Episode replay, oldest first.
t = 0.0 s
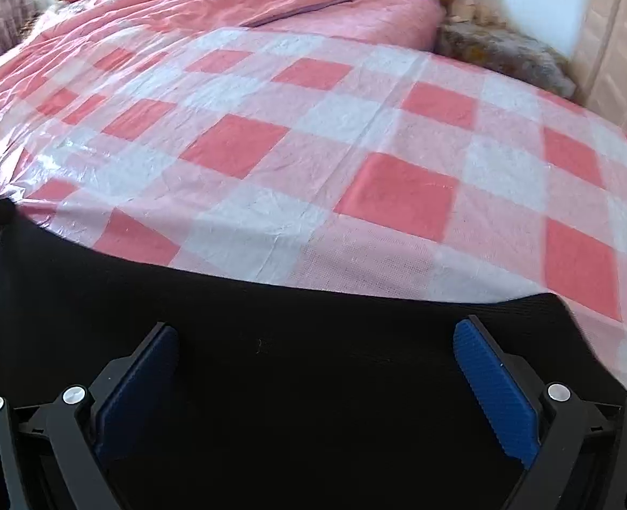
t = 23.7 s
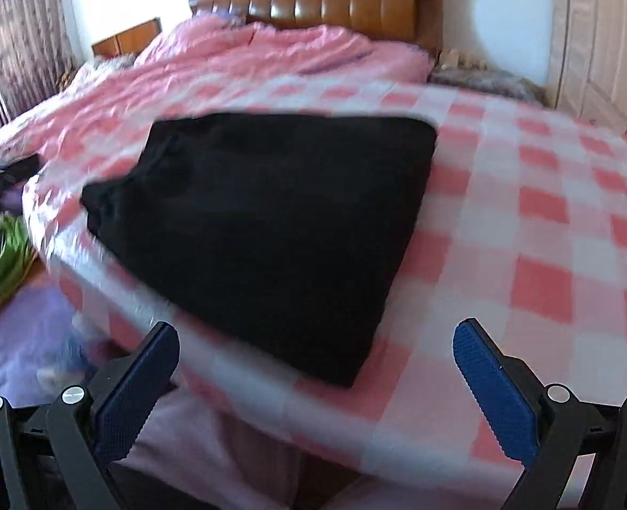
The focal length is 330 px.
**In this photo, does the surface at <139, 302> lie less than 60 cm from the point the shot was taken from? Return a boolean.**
true

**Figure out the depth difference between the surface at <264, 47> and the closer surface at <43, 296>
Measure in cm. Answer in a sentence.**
The surface at <264, 47> is farther from the camera than the surface at <43, 296> by 91 cm.

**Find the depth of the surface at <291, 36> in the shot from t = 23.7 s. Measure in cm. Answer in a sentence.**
The distance between the camera and the surface at <291, 36> in the shot from t = 23.7 s comes out to 134 cm.

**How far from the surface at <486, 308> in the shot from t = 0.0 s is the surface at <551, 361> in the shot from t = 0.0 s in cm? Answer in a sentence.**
Measured point to point, the surface at <551, 361> in the shot from t = 0.0 s and the surface at <486, 308> in the shot from t = 0.0 s are 4 cm apart.

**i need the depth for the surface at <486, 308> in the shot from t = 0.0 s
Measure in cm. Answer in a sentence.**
Seen from the camera, the surface at <486, 308> in the shot from t = 0.0 s lies at a depth of 12 cm.

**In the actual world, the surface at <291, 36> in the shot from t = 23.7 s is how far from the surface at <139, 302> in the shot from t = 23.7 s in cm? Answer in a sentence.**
Between the surface at <291, 36> in the shot from t = 23.7 s and the surface at <139, 302> in the shot from t = 23.7 s, the distance is 153 cm.

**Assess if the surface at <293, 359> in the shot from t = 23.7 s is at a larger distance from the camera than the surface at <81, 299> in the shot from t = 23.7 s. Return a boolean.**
false

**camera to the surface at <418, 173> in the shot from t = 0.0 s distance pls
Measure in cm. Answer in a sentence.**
The depth at the surface at <418, 173> in the shot from t = 0.0 s is 18 cm.

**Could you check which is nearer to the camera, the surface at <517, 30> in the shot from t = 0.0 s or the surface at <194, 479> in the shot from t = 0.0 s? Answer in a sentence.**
From the camera's viewpoint, the closer of the surface at <517, 30> in the shot from t = 0.0 s and the surface at <194, 479> in the shot from t = 0.0 s is the surface at <194, 479> in the shot from t = 0.0 s.

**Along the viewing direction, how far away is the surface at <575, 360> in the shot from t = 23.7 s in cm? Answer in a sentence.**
Along the camera's viewing axis, the surface at <575, 360> in the shot from t = 23.7 s is 17 cm out.

